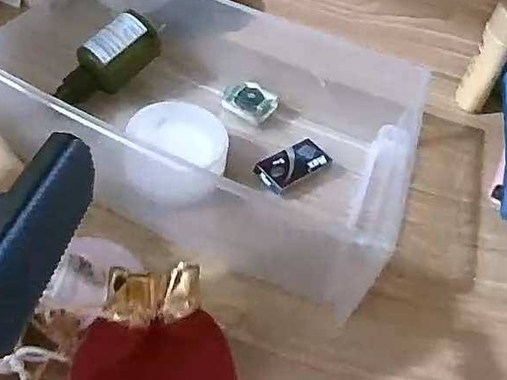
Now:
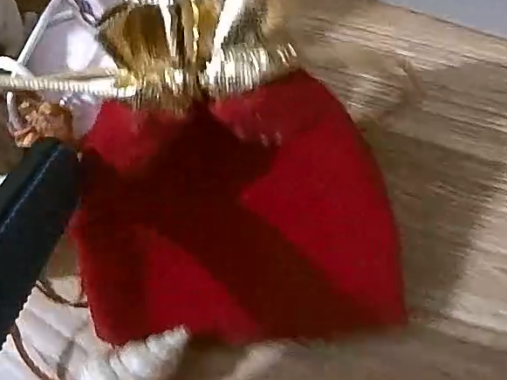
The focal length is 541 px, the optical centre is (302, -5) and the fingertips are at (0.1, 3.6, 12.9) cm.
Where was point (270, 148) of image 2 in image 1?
[182, 344]
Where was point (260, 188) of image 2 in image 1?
[176, 363]
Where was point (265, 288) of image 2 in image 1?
out of view
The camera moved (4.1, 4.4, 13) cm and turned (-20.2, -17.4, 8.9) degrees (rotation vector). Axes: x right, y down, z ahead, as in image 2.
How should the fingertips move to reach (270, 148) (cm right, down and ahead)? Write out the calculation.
Match in image 1: (182, 344)
Lens distortion: too large to triangulate
Depth by eye ≈ 11.0 cm
Right of the camera = (x - centre x) * depth / focal length = (270 - 302) * 11.0 / 541 = -0.7 cm
Down from the camera = (y - centre y) * depth / focal length = (148 - (-5)) * 11.0 / 541 = 3.1 cm
From the fingertips = (right, down, depth) - fingertips = (-0.7, 3.1, 11.0) - (0.1, 3.6, 12.9) = (-0.8, -0.5, -1.9) cm
Between the fingers? yes
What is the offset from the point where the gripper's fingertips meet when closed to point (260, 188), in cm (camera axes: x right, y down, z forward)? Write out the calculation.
Match in image 1: (176, 363)
Lens distortion: too large to triangulate
Depth by eye ≈ 11.2 cm
Right of the camera ≈ -0.9 cm
Down from the camera ≈ 4.2 cm
From the fingertips = (right, down, depth) - fingertips = (-0.9, 4.2, 11.2) - (0.1, 3.6, 12.9) = (-1.0, 0.6, -1.7) cm
Between the fingers? yes
